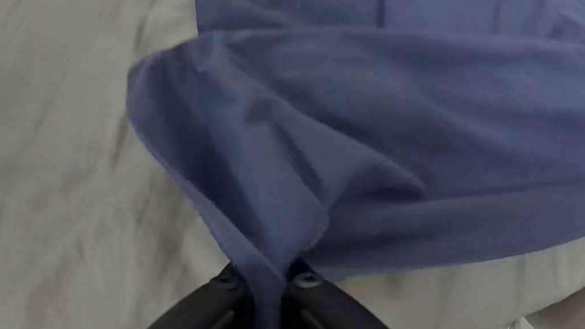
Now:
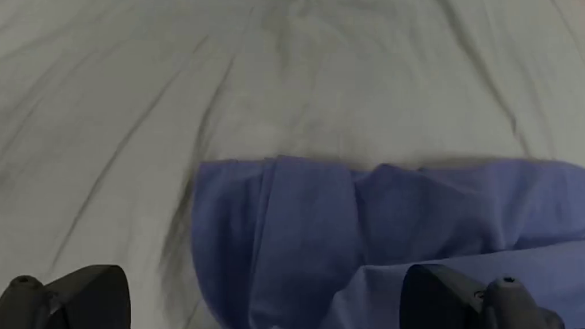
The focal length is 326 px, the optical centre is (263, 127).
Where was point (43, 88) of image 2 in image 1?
out of view
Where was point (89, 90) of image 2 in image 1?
[37, 30]
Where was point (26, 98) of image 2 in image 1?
out of view
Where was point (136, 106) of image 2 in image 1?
[80, 31]
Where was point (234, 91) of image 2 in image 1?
out of view
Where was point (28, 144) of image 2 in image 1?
out of view
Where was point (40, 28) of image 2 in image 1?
out of view
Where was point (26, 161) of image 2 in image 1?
out of view
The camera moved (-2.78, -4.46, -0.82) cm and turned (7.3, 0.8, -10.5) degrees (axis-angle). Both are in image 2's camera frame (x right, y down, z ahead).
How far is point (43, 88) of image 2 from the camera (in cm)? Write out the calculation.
Match in image 1: out of view, so can't triangulate
Depth ≈ 19.1 cm
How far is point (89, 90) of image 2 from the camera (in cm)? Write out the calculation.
Match in image 1: (37, 30)
Lens distortion: too large to triangulate
Depth ≈ 19.5 cm
